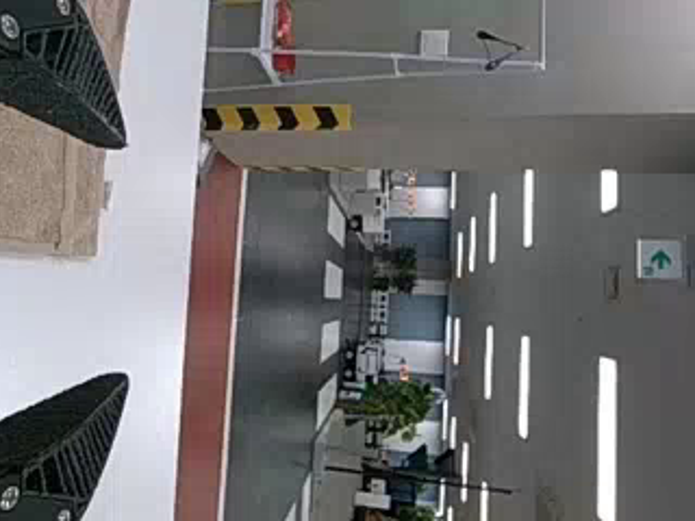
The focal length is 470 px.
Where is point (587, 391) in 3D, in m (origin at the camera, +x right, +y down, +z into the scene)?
(2.077, 1.145, 4.261)

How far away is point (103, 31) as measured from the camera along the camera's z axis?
36.9 cm

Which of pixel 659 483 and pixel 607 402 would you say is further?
pixel 607 402

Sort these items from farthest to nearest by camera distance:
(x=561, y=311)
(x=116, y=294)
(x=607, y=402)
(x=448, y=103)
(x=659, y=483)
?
(x=561, y=311) → (x=607, y=402) → (x=659, y=483) → (x=448, y=103) → (x=116, y=294)

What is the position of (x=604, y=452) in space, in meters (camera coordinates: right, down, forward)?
(1.973, 1.484, 3.780)

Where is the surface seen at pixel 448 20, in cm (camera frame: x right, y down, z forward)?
(45.5, -109.6, 217.7)

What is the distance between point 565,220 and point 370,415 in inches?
199.73

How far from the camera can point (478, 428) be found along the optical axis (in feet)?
29.078

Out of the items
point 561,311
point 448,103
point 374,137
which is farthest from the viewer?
point 561,311

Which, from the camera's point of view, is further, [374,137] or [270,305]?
[270,305]

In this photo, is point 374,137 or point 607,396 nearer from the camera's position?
point 374,137

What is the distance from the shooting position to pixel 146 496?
0.479 metres

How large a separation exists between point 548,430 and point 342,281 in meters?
4.066

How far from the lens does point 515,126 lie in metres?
2.213

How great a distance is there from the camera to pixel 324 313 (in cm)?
675.6

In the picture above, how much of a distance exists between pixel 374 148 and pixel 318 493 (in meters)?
5.387

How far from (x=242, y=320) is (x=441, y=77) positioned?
1986mm

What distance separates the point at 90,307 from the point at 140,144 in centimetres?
16.5

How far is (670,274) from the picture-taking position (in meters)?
2.844

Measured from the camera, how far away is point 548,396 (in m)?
5.330

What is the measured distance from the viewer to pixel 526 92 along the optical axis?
209.3 centimetres

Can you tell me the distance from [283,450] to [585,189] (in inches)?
148.95

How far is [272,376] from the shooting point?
408.0 cm
